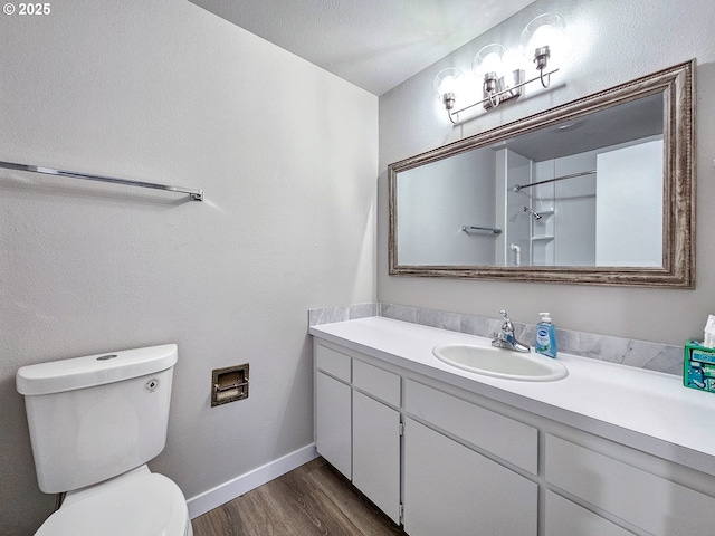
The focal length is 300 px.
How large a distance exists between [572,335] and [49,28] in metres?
2.22

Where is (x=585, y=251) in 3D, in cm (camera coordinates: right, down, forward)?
(89, -6, 119)

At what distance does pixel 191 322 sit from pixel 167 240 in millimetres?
369

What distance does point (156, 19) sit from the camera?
4.12 feet

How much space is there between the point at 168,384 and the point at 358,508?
104 cm

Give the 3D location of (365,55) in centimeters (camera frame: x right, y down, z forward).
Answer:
(5, -116, 165)

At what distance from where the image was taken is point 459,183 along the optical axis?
5.49 feet

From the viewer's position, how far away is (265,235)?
156 cm

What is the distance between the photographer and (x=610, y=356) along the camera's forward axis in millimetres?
1129

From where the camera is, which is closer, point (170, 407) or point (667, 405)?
point (667, 405)

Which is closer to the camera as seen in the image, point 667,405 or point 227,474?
point 667,405

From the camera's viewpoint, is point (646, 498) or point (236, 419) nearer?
point (646, 498)

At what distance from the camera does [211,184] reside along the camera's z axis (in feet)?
4.58

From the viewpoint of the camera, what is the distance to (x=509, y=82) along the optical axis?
1.39 metres

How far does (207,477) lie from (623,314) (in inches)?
74.0

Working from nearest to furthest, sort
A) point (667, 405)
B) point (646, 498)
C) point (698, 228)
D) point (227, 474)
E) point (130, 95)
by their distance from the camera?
point (646, 498), point (667, 405), point (698, 228), point (130, 95), point (227, 474)

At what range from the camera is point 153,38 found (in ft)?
4.09

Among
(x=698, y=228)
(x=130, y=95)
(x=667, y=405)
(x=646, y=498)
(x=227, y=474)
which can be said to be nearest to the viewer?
(x=646, y=498)

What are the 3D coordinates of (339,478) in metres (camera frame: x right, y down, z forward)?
(-0.10, 1.13, 1.63)

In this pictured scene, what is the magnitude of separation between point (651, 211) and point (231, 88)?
179 cm

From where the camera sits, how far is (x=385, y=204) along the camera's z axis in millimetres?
2027

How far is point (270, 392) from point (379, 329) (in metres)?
0.66

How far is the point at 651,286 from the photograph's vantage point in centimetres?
105
